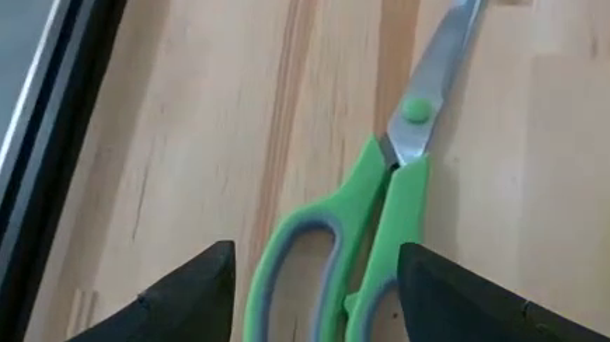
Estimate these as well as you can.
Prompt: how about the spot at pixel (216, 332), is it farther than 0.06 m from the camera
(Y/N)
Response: Y

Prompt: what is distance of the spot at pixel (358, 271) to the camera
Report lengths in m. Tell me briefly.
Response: From where the picture was taken, the spot at pixel (358, 271) is about 0.154 m away.

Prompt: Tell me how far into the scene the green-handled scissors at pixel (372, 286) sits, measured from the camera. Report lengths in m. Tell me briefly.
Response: Looking through the camera, the green-handled scissors at pixel (372, 286) is about 0.146 m away.

